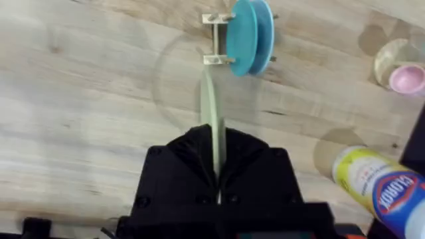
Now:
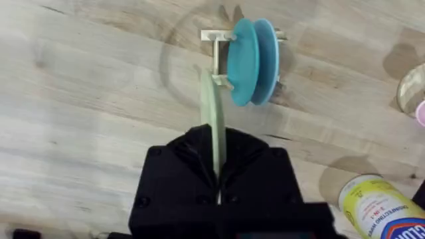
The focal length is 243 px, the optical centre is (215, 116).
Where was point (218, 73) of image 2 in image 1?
[218, 53]
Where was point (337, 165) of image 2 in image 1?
[328, 138]
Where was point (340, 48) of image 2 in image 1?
[322, 30]
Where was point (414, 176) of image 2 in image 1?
[395, 145]
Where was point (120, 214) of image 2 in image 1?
[130, 196]
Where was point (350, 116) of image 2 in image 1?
[335, 90]
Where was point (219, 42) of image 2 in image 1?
[218, 25]
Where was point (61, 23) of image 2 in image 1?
[76, 12]
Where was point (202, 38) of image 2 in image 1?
[204, 22]
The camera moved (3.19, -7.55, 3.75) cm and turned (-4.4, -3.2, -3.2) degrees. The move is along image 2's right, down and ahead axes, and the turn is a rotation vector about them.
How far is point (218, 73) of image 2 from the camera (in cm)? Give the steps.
Match in image 1: (218, 53)
Lens distortion: small
With the camera's turn undone = (218, 53) rotated by (4.4, 3.2, 3.2) degrees = (236, 33)
Shift in y = 33 − 73 = -40 px
Pixels from centre = 33 − 116 = -83 px
Depth = (focal length × move down − pixels from centre × move ahead) / shift = (243 × (-7.55) − (-83) × 3.75) / (-40) = (-1834.65 − (-311.25)) / (-40) = -1523.4 / (-40) = 38.1 cm
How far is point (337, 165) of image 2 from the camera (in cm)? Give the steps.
Match in image 1: (328, 138)
Lens distortion: small
With the camera's turn undone = (328, 138) rotated by (4.4, 3.2, 3.2) degrees = (343, 126)
Shift in y = 126 − 165 = -39 px
Pixels from centre = 126 − 116 = 10 px
Depth = (focal length × move down − pixels from centre × move ahead) / shift = (243 × (-7.55) − 10 × 3.75) / (-39) = (-1834.65 − 37.5) / (-39) = -1872.15 / (-39) = 48.0 cm
